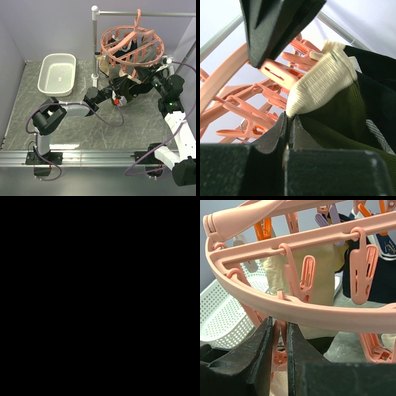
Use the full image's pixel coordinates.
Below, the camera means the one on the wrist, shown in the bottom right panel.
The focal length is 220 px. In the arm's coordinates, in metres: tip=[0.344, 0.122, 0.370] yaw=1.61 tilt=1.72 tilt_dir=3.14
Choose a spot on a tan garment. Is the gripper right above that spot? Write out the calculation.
Tan garment: at (323, 270)
Going straight down, the gripper lands at: (280, 323)
Error right in the image ~ 0.033 m
Error up in the image ~ 0.082 m
Image right, in the arm's axes = (cos(yaw), sin(yaw)) = (cos(1.61), sin(1.61)) = (-0.039, 0.999)
Image up, in the arm's axes = (-sin(yaw), cos(yaw)) = (-0.999, -0.039)
Move = error right * image right + error up * image up = 0.033 * (-0.039, 0.999) + 0.082 * (-0.999, -0.039) = (-0.083, 0.030) m
Goal = tip + move = (0.344, 0.122) + (-0.083, 0.030) = (0.261, 0.152) m
Length of the move = sqrt((-0.083)**2 + 0.030**2) = 0.088 m
Lined up (within 0.02 m)? 0.088 >= 0.02, so no
